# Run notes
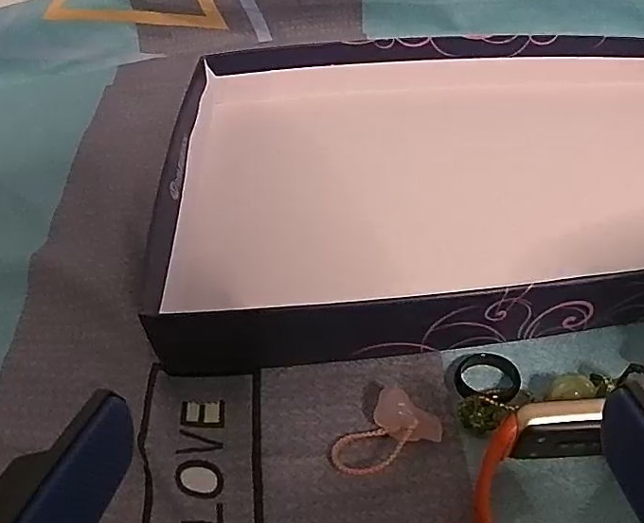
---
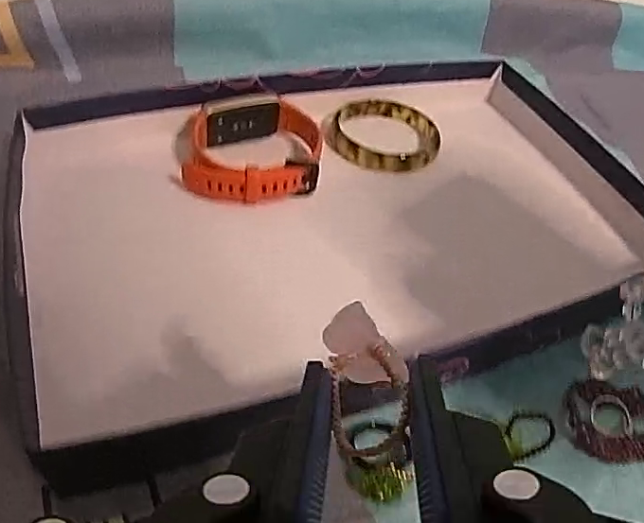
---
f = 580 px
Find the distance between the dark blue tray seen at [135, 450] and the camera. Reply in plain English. About 0.16 meters from the camera.
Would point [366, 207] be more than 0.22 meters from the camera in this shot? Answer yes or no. yes
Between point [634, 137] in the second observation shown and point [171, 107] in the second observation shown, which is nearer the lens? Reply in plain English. Point [171, 107] in the second observation shown sits closer.
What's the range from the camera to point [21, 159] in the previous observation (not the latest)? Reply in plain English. About 0.30 meters from the camera.
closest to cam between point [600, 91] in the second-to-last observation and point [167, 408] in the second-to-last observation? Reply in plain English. The closer one is point [167, 408] in the second-to-last observation.
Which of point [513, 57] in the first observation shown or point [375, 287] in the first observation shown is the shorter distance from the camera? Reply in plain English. Point [375, 287] in the first observation shown is closer to the camera.
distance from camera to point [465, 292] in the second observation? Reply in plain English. Looks like 0.25 meters.
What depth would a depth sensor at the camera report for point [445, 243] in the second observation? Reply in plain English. 0.27 meters, roughly.
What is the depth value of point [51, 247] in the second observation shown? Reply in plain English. Approximately 0.24 meters.
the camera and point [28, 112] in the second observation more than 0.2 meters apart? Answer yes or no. yes
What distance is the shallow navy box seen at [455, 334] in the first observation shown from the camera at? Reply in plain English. Estimated at 0.19 meters.
